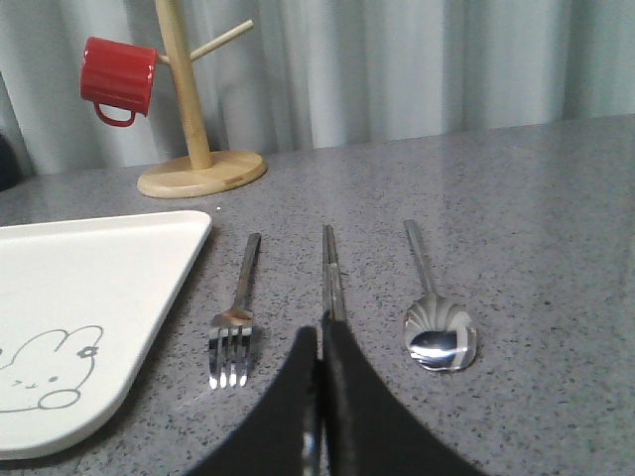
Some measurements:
(1) Imagine arms parked at each side of the frame. Which arm, right or left, would need to stretch less to reach the white plate at 89,287?
Solution: Left
(2) Would telling the robot to swing its gripper leftward in the camera frame send it away from it or toward it, with respect to the fork at 230,331?
Solution: Toward it
(3) A vertical line starts at the photo's centre and slides sideways. To reach a side edge without ever crossing the white plate at 89,287, which way should it slide, left or right?
Solution: Right
